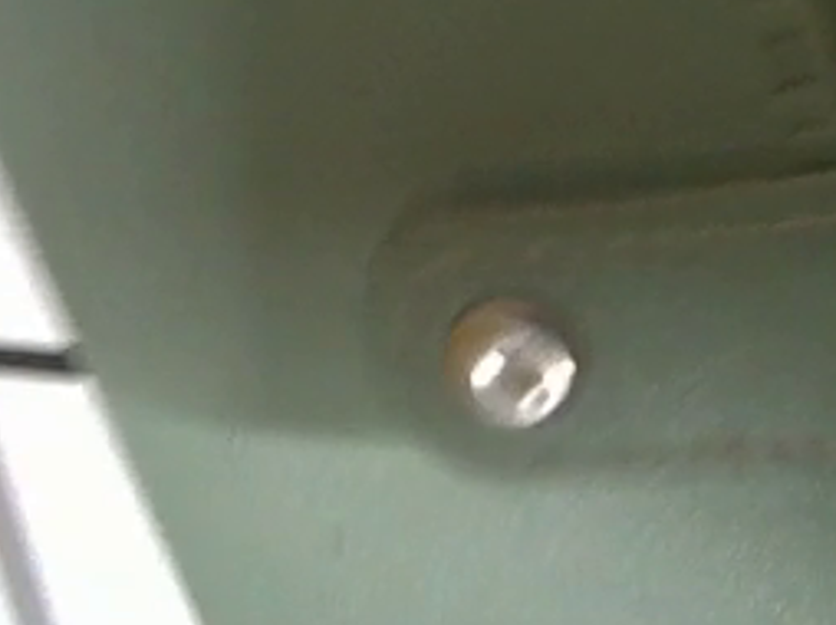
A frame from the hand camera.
<question>Tell me how far into the scene the card holder sits, measured from the camera. Use cm. Format: JSON</question>
<answer>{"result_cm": 9.7}</answer>
<question>please estimate depth for the metal snap
Use cm. Format: JSON</question>
<answer>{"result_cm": 9.6}</answer>
<question>Judging by the image, how wide do you think the metal snap is in cm? Format: JSON</question>
<answer>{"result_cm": 1.0}</answer>
